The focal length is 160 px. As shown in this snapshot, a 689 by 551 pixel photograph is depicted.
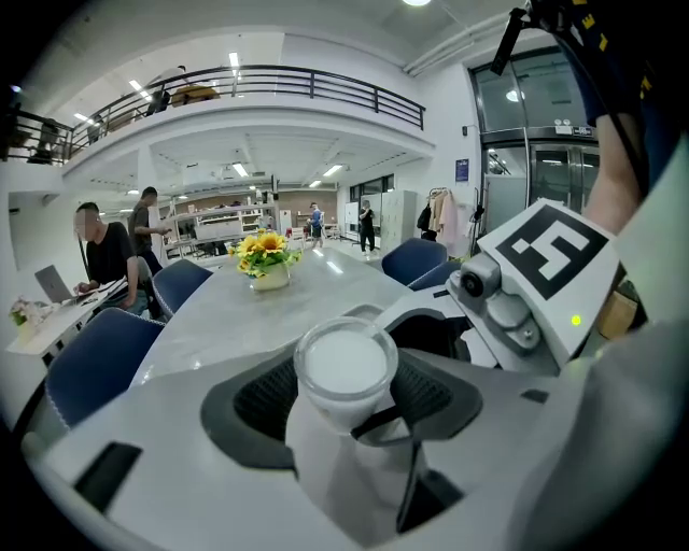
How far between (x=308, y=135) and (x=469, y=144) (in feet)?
10.628

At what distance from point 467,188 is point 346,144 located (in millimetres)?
2730

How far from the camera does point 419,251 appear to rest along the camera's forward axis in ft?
2.724

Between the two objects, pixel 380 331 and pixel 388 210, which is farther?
pixel 388 210

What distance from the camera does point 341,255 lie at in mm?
873

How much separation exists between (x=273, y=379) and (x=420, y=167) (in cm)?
472.6

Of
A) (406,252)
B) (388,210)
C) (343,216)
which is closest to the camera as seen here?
(406,252)

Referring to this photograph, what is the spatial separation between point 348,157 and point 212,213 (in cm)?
365.8

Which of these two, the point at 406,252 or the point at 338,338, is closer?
the point at 338,338

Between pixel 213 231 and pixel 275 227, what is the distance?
985 mm

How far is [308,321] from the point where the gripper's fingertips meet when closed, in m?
0.252

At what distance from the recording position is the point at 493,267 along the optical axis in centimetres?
7.9

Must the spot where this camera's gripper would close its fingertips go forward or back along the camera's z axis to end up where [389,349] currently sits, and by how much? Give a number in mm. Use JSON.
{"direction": "back", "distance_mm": 26}

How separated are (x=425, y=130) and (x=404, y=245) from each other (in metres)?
4.129

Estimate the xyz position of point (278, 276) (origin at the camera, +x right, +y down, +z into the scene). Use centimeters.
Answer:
(-20.3, 1.4, 47.5)

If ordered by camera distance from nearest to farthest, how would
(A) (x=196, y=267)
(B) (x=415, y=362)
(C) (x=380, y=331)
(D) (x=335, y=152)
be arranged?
(B) (x=415, y=362), (C) (x=380, y=331), (A) (x=196, y=267), (D) (x=335, y=152)

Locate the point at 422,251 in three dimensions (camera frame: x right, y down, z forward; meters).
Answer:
(0.414, -0.108, 0.810)

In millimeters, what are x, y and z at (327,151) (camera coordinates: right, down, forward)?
(-416, -3002, 3487)

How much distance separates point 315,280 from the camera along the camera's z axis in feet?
1.845

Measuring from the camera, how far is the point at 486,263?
8.3 centimetres

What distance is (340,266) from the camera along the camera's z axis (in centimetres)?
70.1

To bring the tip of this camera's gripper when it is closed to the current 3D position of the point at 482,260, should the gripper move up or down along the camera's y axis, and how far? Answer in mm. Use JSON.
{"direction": "up", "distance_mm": 60}

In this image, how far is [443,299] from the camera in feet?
0.385

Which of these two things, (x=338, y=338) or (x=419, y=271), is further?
(x=419, y=271)

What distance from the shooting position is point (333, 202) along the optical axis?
5.848 metres

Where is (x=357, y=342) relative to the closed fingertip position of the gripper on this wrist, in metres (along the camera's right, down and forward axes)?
(0.000, -0.010, -0.017)

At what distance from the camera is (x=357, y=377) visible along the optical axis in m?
0.073
